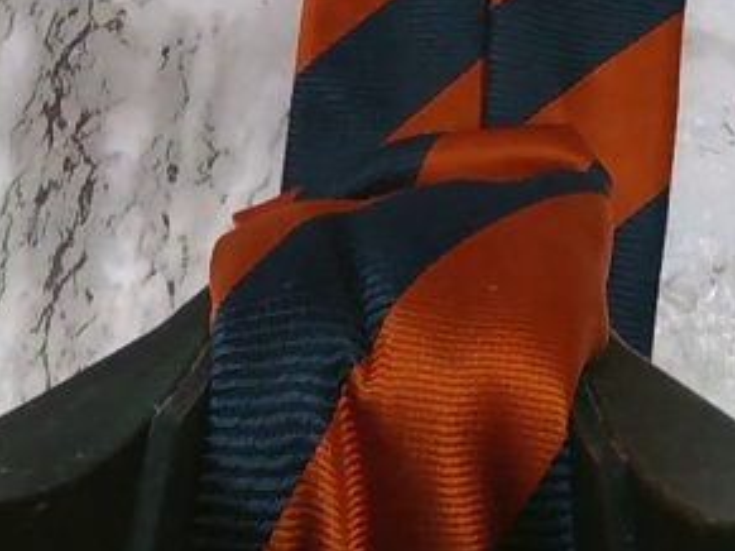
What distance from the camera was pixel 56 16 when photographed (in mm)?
174

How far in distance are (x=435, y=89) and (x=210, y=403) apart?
8.7cm

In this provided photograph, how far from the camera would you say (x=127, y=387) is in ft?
0.317

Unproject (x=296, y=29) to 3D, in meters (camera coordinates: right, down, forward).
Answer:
(-0.012, -0.044, 0.172)

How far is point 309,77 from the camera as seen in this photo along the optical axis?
0.168 metres

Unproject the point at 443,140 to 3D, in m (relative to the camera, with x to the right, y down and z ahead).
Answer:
(0.012, -0.021, 0.154)

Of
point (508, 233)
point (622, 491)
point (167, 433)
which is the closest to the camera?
point (622, 491)

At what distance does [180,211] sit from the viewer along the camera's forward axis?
0.547 ft

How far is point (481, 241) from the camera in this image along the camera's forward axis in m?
0.104

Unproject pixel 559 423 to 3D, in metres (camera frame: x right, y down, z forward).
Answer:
(0.017, 0.013, 0.089)

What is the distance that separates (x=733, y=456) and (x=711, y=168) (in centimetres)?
9.8

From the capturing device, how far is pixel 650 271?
0.527 ft

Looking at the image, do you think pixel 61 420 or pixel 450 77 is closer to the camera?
pixel 61 420

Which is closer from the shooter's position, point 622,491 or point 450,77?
point 622,491

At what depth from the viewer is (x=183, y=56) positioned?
0.172m

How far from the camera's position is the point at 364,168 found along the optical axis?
158 millimetres

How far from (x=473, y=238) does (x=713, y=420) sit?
0.031 meters

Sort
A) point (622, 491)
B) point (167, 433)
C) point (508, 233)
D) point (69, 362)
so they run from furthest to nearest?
point (69, 362) → point (508, 233) → point (167, 433) → point (622, 491)

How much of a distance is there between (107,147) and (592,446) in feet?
0.371

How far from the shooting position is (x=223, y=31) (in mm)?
173

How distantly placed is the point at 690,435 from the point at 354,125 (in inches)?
3.69

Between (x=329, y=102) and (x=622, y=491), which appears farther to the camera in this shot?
(x=329, y=102)

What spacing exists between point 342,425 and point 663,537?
60mm
